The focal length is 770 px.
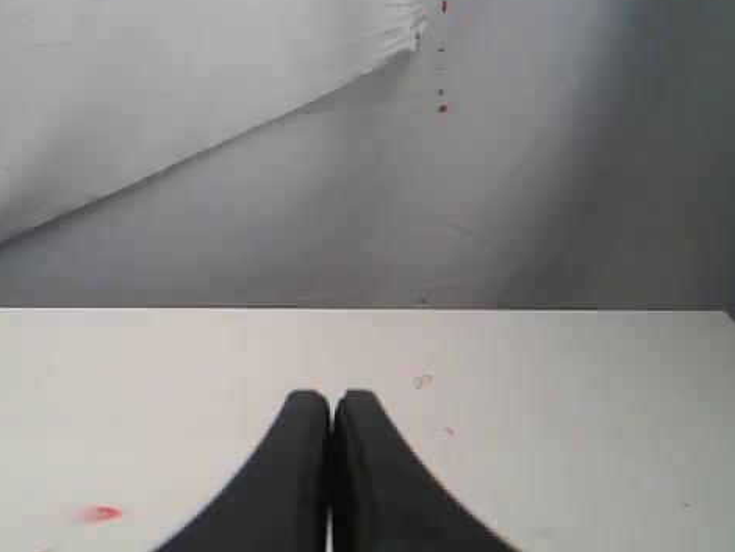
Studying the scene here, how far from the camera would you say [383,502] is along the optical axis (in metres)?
0.082

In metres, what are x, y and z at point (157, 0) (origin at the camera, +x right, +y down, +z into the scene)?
(-0.213, -0.278, 0.770)

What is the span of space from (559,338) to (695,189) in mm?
336

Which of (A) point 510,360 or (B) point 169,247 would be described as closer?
(A) point 510,360

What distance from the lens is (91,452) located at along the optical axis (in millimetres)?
499

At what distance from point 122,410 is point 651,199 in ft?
2.048

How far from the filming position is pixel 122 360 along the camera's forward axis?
2.006 ft

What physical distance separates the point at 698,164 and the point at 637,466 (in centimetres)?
48.1

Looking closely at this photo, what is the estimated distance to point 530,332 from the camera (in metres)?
0.666

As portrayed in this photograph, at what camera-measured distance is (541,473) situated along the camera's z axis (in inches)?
19.30

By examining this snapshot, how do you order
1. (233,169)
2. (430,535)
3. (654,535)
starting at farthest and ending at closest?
1. (233,169)
2. (654,535)
3. (430,535)

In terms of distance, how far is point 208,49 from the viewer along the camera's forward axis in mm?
792

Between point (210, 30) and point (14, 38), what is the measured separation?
0.200 m

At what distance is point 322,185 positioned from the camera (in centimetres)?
86.2

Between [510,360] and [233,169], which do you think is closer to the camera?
[510,360]

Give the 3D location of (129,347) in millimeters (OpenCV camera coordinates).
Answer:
(-198, 60, 631)

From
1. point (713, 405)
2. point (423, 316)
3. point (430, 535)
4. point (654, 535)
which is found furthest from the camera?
point (423, 316)

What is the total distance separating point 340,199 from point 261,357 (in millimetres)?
299

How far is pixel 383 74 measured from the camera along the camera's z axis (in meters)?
0.816

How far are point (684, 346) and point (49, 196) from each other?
0.660m

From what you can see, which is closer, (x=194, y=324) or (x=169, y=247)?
(x=194, y=324)

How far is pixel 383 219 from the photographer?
2.896ft

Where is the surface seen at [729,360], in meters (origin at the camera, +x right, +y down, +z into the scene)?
(0.285, 0.067, 0.634)
